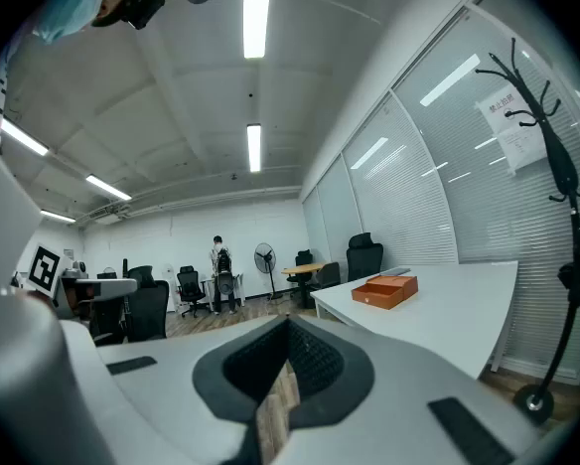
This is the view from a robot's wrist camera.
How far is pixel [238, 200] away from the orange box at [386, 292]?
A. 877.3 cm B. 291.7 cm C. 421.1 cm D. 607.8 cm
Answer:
C. 421.1 cm
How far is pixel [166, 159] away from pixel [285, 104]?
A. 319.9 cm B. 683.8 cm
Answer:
A. 319.9 cm
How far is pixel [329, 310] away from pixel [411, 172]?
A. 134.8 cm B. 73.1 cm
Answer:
A. 134.8 cm
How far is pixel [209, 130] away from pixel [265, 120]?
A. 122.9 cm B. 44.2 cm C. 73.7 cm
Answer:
A. 122.9 cm
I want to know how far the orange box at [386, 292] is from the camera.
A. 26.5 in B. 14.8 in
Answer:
A. 26.5 in
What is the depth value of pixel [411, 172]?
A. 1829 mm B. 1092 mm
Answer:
B. 1092 mm
